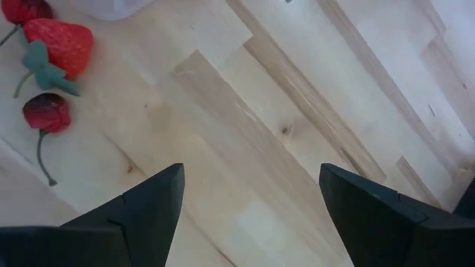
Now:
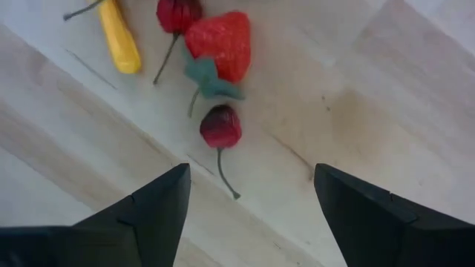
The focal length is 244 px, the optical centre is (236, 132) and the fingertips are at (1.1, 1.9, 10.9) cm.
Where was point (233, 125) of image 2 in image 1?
[59, 110]
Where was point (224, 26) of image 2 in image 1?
[64, 29]
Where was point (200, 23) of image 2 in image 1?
[40, 19]
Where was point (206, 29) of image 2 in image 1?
[46, 25]
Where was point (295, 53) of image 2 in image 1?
[128, 70]
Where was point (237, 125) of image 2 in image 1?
[66, 113]
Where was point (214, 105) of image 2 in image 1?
[44, 92]
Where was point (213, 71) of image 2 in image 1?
[45, 56]
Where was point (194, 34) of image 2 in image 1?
[32, 25]
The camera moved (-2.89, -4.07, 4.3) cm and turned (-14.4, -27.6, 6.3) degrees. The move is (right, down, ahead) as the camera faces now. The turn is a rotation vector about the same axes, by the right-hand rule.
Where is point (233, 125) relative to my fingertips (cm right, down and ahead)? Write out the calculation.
Match in image 1: (59, 110)
Lens distortion: small
With the camera's turn undone = (59, 110) rotated by (14.4, 27.6, -6.3) degrees = (193, 66)
Parallax in y = 66 - 125 = -59 px
Pixels from centre = 66 - 132 = -66 px
Depth = (focal length * move down - pixels from centre * move ahead) / parallax = (244 * (-4.07) - (-66) * 4.3) / (-59) = (-993.08 - (-283.8)) / (-59) = -709.28 / (-59) = 12.0 cm
Right of the camera = (x - centre x) * depth / focal length = (233 - 236) * 12.0 / 244 = -0.1 cm
Down from the camera = (y - centre y) * depth / focal length = (125 - 132) * 12.0 / 244 = -0.3 cm
From the fingertips = (right, down, depth) - fingertips = (-0.1, -0.3, 12.0) - (1.1, 1.9, 10.9) = (-1.2, -2.2, 1.1) cm
Between the fingers? no
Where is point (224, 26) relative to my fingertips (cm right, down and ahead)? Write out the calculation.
Match in image 1: (64, 29)
Lens distortion: too large to triangulate
Depth: about 10.0 cm
Right of the camera = (x - centre x) * depth / focal length = (224 - 236) * 10.0 / 244 = -0.5 cm
Down from the camera = (y - centre y) * depth / focal length = (26 - 132) * 10.0 / 244 = -4.3 cm
From the fingertips = (right, down, depth) - fingertips = (-0.5, -4.3, 10.0) - (1.1, 1.9, 10.9) = (-1.6, -6.2, -0.9) cm
Between the fingers? no
